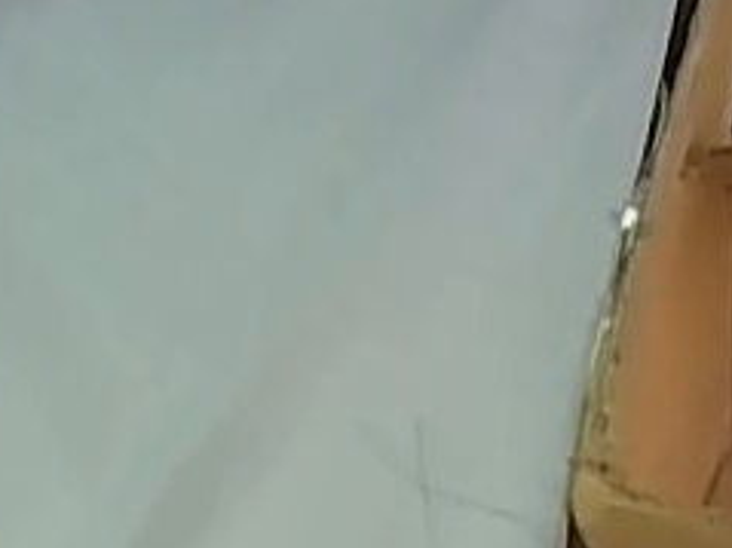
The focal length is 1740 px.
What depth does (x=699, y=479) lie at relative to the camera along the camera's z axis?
1.100 metres

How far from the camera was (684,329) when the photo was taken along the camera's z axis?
103.8 centimetres

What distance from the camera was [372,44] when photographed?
0.788m

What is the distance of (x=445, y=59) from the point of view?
786 millimetres

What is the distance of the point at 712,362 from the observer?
3.469 ft

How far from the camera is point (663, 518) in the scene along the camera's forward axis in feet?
1.652

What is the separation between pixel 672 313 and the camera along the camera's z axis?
40.54 inches

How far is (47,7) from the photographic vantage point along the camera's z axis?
79.6cm

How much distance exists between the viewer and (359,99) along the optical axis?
2.609ft
